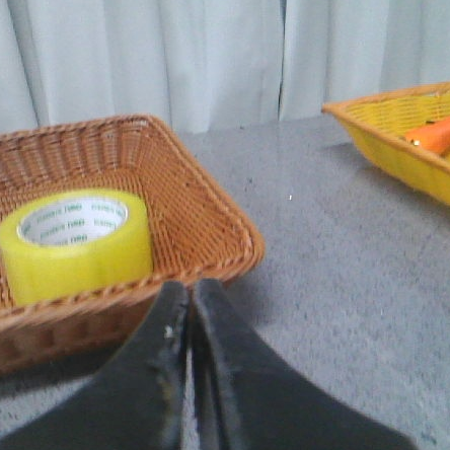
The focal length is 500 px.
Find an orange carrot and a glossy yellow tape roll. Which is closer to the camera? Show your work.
Orange carrot: at (437, 136), depth ≈ 54.0 cm
Glossy yellow tape roll: at (88, 258), depth ≈ 32.6 cm
Comparison: 32.6 < 54.0
Closer: glossy yellow tape roll
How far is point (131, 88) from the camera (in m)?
0.687
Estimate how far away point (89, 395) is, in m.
0.064
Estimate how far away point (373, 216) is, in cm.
47.8
